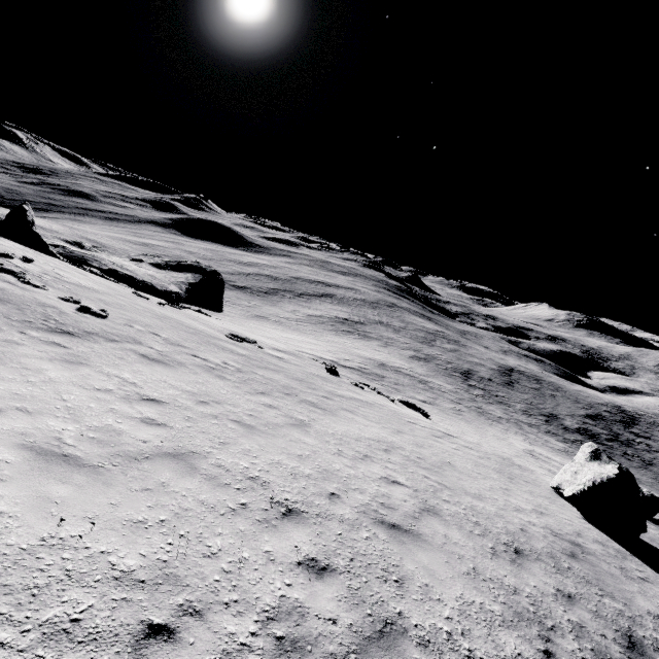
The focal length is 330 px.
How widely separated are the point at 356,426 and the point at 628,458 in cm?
4447

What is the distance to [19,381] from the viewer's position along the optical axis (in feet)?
19.7

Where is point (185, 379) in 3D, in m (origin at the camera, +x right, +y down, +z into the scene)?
(-4.23, 1.47, 9.71)

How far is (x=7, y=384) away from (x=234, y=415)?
4460mm

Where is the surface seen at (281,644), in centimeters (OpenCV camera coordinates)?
(-53, 345, 361)

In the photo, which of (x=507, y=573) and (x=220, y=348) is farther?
(x=220, y=348)

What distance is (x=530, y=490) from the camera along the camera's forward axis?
12.6 meters

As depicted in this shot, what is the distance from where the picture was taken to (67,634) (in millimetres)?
2701

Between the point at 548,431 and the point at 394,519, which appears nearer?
the point at 394,519

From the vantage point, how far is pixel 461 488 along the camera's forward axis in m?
10.0

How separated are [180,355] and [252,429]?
16.2 ft

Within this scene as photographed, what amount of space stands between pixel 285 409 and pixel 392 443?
3976 mm

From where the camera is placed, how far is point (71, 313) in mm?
10883

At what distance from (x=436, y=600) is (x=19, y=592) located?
17.7 feet

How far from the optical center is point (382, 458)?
9.86 metres

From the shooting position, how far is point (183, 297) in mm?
39188

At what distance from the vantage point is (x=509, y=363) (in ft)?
217

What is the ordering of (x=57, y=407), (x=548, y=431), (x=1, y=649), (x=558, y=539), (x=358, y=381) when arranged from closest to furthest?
(x=1, y=649)
(x=57, y=407)
(x=558, y=539)
(x=358, y=381)
(x=548, y=431)

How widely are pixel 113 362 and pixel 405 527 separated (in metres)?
8.21

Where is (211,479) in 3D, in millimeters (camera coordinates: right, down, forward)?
(-2035, 2586, 5688)

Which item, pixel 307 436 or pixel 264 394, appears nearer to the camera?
pixel 307 436

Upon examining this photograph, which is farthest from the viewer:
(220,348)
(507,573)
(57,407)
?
(220,348)

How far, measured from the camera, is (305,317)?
57375 millimetres
